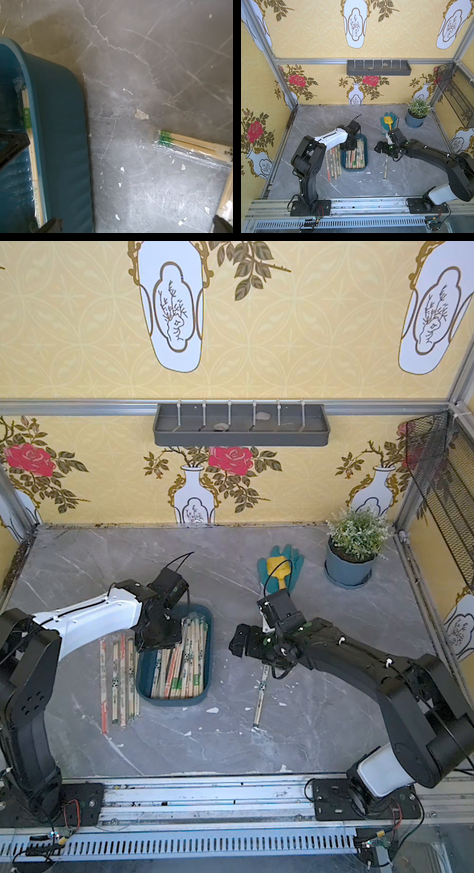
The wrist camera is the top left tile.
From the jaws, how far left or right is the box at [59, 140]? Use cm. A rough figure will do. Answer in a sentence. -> Lining my fingers up with the box at [59, 140] takes a sideways move of 7 cm left.
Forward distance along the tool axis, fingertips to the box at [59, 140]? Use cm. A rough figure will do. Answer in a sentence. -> Projected onto the approach axis, the distance from the fingertips to the box at [59, 140] comes to 6 cm.
